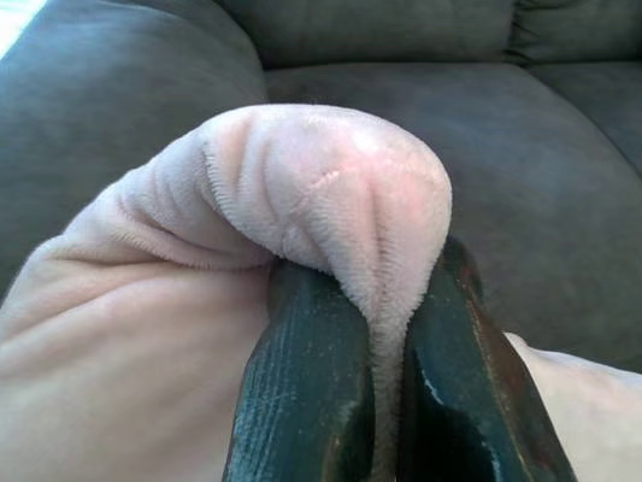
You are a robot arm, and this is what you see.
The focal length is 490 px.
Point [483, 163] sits 56.7cm from the camera.
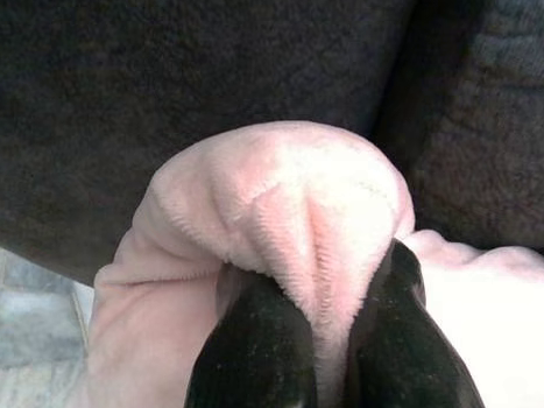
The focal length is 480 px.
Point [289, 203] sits 7.1cm from the camera.
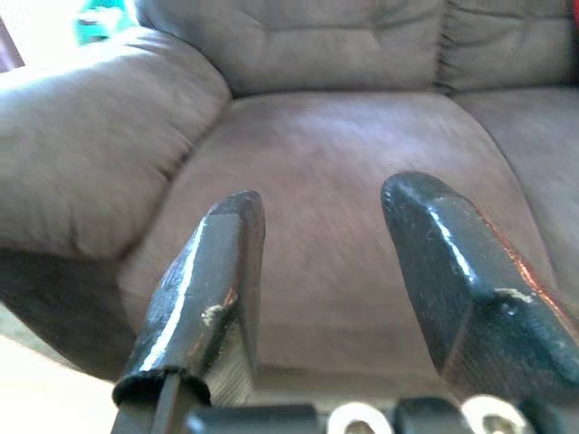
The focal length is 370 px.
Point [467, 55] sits 78.2cm from the camera.
